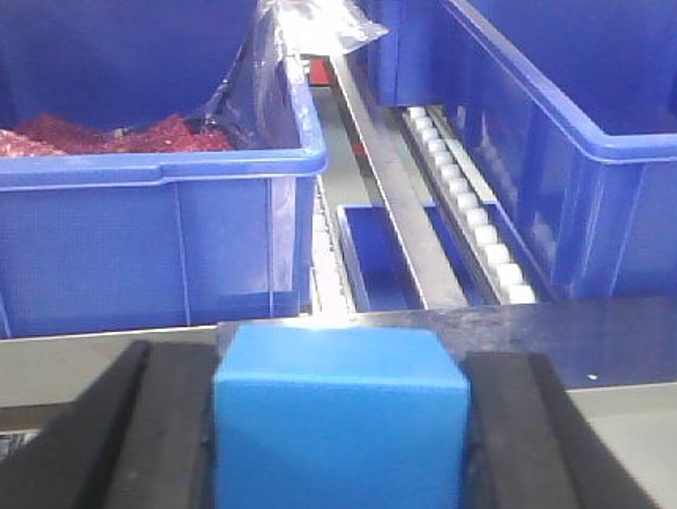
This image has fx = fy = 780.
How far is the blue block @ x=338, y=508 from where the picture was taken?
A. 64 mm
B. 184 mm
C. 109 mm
C

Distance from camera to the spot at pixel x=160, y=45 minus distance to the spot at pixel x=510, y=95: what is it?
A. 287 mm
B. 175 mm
B

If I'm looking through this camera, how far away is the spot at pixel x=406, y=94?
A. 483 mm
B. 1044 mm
B

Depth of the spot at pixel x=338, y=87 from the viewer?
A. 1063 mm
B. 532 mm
A

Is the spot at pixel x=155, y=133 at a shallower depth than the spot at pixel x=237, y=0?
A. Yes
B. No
A

